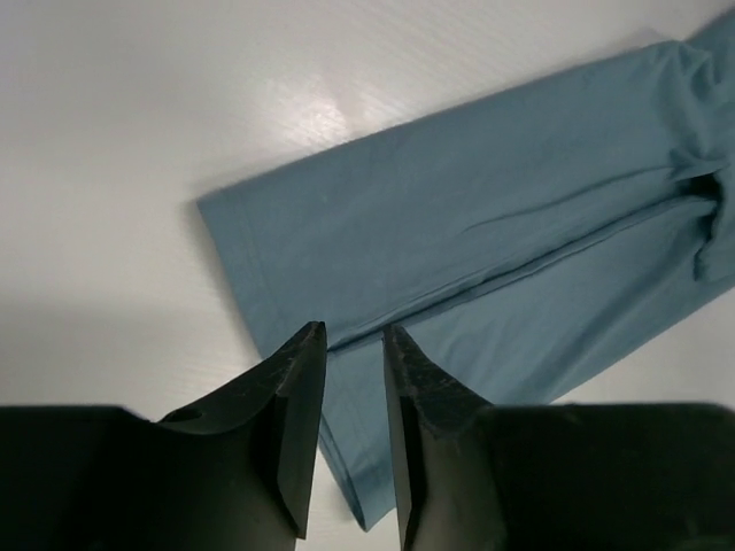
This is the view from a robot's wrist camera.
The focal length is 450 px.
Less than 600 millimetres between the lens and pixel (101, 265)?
yes
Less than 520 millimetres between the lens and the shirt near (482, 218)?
yes
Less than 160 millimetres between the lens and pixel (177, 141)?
no
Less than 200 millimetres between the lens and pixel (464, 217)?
no
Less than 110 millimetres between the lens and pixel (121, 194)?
no
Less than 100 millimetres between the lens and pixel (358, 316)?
no
